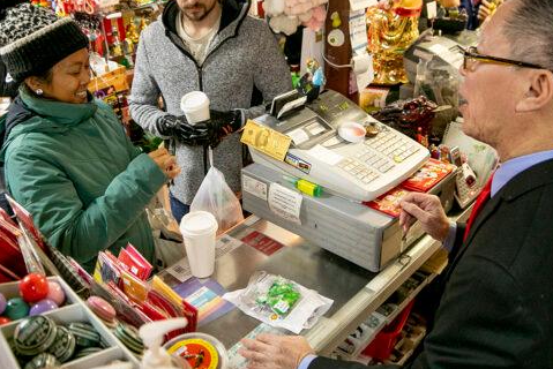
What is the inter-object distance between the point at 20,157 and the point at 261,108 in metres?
1.01

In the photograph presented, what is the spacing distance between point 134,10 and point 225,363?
3.49 m

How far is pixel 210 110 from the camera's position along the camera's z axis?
222cm

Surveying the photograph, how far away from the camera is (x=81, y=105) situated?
1599mm

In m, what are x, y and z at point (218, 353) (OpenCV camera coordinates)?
(-0.12, 0.33, 1.02)

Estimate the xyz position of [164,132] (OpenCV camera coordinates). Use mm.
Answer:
(-510, -238, 2226)

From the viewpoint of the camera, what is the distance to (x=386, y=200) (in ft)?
5.42

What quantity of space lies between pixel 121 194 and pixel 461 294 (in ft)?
3.15

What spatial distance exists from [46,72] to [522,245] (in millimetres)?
1376

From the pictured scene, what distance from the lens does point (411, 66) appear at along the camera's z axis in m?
2.70

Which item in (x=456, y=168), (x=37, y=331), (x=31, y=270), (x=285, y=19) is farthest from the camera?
(x=285, y=19)

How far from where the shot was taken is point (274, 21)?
243 cm

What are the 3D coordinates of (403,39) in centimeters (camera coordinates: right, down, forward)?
(63, -75, 268)

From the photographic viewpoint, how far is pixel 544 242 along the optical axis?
1.07m

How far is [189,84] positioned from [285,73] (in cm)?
45

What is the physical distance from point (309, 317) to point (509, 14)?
0.92 metres

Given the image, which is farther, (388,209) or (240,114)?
(240,114)

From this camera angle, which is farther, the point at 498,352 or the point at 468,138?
the point at 468,138

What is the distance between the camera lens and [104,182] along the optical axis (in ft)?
5.53

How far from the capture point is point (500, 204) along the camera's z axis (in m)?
1.16

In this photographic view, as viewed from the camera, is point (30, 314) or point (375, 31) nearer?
point (30, 314)

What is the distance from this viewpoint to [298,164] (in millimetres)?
1665

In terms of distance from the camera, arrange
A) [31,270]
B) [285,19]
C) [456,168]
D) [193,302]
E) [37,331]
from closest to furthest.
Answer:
[37,331] < [31,270] < [193,302] < [456,168] < [285,19]
